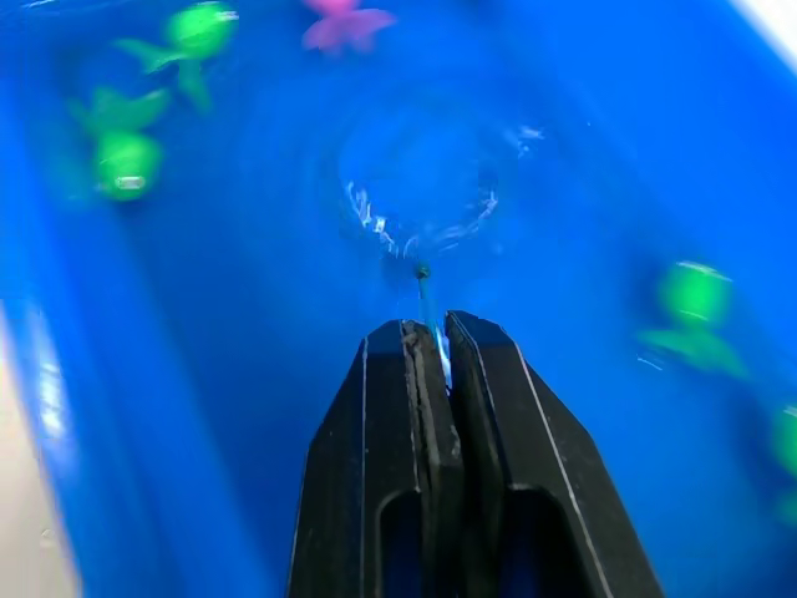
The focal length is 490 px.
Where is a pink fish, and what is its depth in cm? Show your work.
Location: (344, 24)
Edges: (310, 27), (384, 27)
Apparent size = 384 − 310 = 74 px
True size ≈ 2.7 cm
Depth = focal length × true size / apparent size = 490 × 2.7 / 74 = 17.9 cm
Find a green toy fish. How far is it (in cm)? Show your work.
Location: (695, 292)
Edges: (690, 362), (727, 279)
Apparent size = √((727 − 690)² + (362 − 279)²) = 91 px
True size ≈ 2.8 cm
Depth = focal length × true size / apparent size = 490 × 2.8 / 91 = 15.1 cm
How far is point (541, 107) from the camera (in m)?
0.18
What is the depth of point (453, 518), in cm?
6.0
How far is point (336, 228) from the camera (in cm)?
15.1
